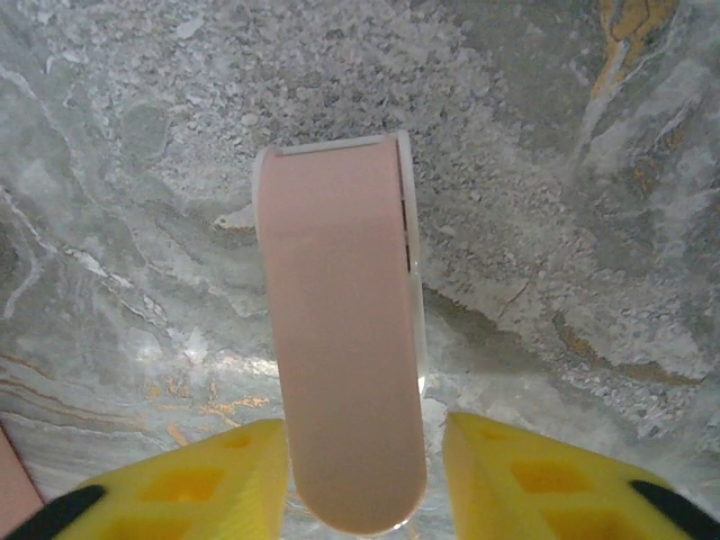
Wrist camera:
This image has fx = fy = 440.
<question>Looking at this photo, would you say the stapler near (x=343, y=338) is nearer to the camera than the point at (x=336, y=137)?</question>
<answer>Yes</answer>
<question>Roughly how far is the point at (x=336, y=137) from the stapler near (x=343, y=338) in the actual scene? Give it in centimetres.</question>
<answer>4.6 cm</answer>
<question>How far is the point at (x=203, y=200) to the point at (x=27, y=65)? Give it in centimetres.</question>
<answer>4.5 cm</answer>
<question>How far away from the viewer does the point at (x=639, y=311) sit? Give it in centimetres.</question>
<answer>10.0 cm</answer>
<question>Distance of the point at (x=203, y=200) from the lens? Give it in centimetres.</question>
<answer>9.8 cm</answer>
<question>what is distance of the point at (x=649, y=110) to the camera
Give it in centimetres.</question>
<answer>8.6 cm</answer>
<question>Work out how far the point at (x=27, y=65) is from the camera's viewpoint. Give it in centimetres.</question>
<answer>9.1 cm</answer>
